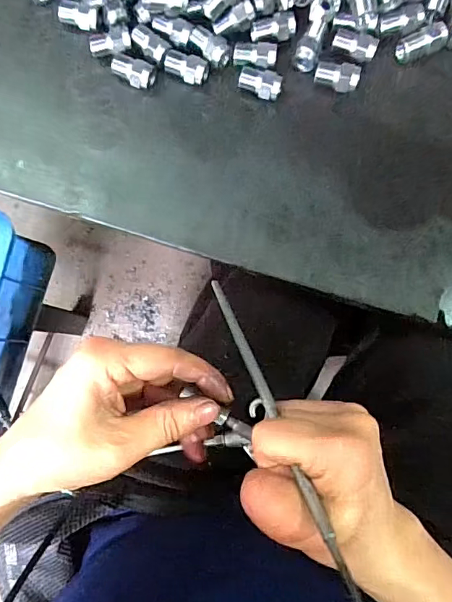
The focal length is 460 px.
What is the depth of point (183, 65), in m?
0.312
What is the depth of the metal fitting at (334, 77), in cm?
31.2
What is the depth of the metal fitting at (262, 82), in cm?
31.8
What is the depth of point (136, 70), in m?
0.317
